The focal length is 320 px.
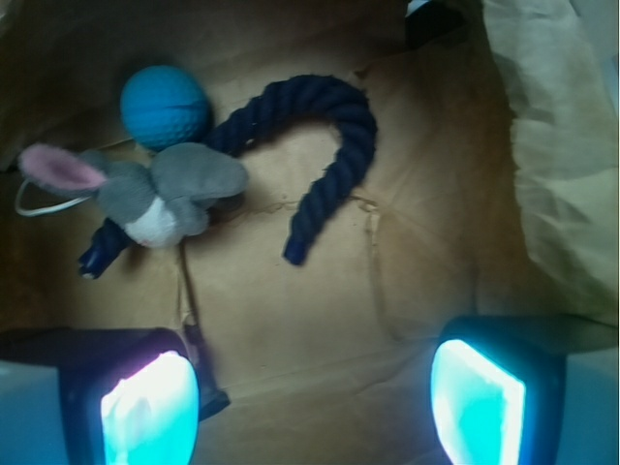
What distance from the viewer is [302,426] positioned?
180mm

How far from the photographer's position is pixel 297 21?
15.3cm

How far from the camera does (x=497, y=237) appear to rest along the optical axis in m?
0.152

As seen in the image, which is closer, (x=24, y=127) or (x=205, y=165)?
(x=205, y=165)

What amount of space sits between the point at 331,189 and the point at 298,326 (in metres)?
0.078

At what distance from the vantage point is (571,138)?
61 mm

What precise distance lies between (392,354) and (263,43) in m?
0.178

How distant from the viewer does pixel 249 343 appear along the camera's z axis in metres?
0.181

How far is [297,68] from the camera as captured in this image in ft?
0.546

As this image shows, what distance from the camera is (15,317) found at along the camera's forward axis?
187mm

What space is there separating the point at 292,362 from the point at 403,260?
3.32 inches

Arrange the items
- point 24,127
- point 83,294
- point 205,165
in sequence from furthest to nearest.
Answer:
point 83,294 → point 24,127 → point 205,165

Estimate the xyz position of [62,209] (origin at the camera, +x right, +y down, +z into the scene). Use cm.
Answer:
(-13.8, -1.6, 18.2)

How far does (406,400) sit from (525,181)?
14.8 centimetres

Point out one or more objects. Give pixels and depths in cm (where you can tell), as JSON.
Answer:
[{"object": "round teal ball", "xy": [165, 105], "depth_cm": 14.0}, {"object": "grey plush mouse", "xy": [160, 190], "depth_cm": 12.8}, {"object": "crumpled paper bag wall", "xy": [552, 146], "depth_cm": 6.2}, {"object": "blue rope", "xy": [341, 108]}]

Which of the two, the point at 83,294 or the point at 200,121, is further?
the point at 83,294

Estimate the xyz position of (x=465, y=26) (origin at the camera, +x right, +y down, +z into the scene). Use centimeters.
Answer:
(7.8, -9.7, 13.8)

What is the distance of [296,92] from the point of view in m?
0.149
